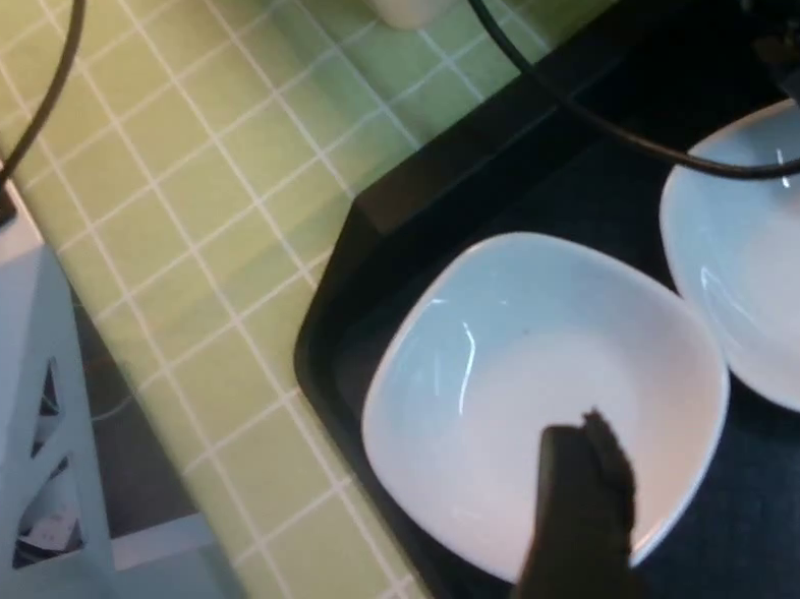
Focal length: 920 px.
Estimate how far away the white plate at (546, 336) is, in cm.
35.2
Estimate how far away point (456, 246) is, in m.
0.423
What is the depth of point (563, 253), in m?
0.376
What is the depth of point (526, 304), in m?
0.387
